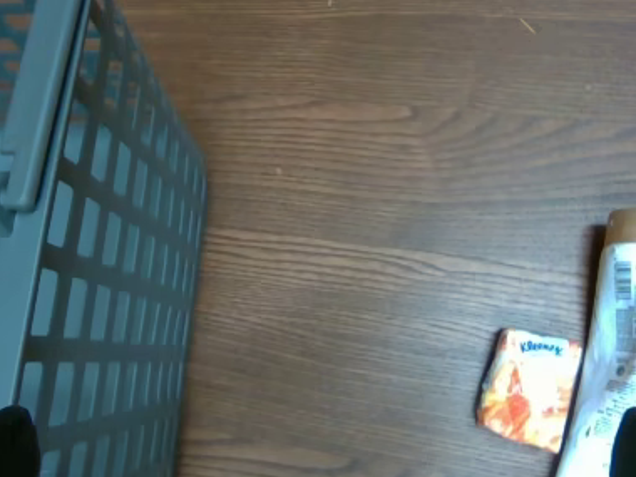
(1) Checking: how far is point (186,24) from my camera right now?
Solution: 51.4 centimetres
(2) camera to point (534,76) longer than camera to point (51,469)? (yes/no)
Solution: yes
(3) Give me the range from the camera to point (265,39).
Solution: 49.7 centimetres
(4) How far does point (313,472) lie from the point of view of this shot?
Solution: 40.7 centimetres
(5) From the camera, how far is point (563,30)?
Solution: 45.6 centimetres
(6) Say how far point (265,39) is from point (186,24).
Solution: 8.0 centimetres
